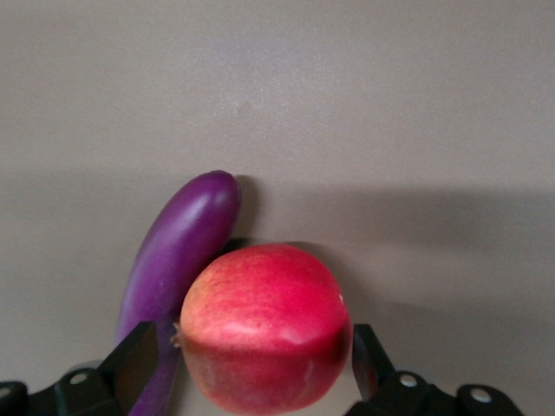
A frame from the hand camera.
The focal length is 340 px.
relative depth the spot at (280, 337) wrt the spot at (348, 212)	-51 mm
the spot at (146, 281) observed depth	166 mm
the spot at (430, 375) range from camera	187 mm
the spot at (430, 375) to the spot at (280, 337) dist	109 mm
